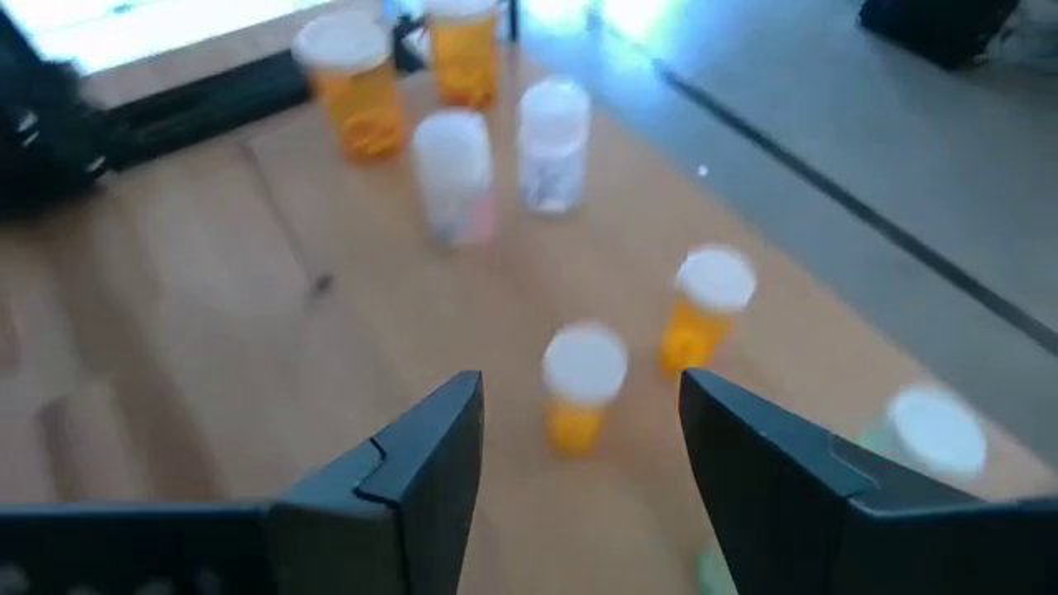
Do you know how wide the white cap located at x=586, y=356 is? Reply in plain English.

Somewhere near 0.026 metres.

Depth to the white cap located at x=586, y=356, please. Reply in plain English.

0.172 metres, roughly.

